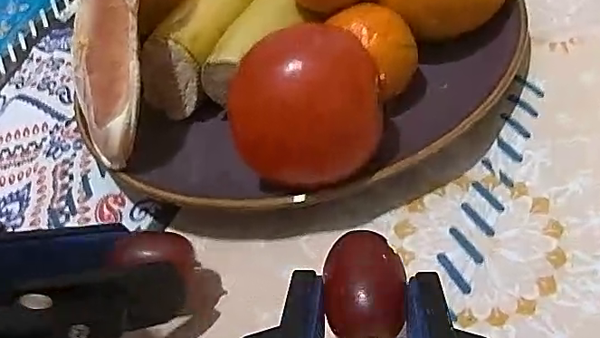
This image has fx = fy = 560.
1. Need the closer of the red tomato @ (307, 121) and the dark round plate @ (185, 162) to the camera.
The red tomato
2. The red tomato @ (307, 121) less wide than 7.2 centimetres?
Yes
